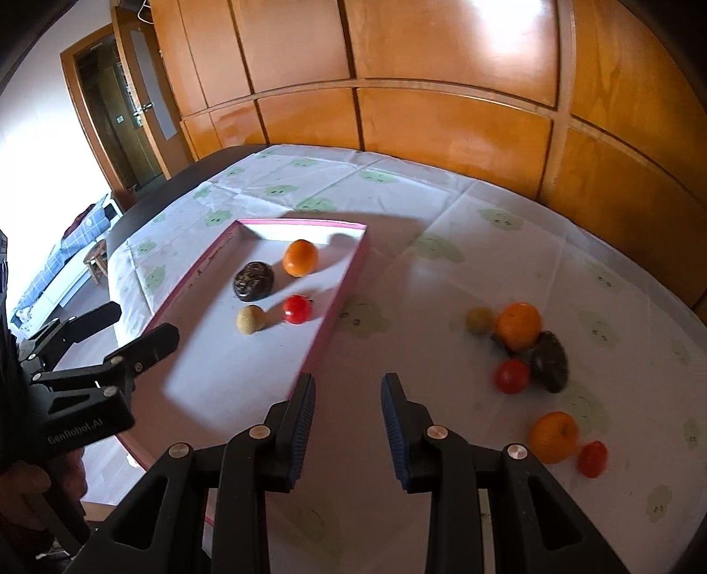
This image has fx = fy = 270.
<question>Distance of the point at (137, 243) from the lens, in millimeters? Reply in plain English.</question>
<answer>From the lens, the point at (137, 243) is about 438 millimeters away.</answer>
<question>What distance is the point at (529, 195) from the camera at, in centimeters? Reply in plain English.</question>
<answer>From the lens, the point at (529, 195) is about 34.5 centimeters away.</answer>
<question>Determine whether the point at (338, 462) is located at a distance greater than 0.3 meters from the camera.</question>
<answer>No.</answer>
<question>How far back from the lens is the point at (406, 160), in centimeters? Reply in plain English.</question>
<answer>Along the camera's viewing axis, the point at (406, 160) is 47.2 centimeters out.</answer>
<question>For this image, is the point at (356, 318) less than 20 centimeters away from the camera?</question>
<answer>No.</answer>
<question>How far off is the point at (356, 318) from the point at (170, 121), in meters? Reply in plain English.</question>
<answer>In the real scene, the point at (170, 121) and the point at (356, 318) are separated by 2.467 meters, point to point.</answer>
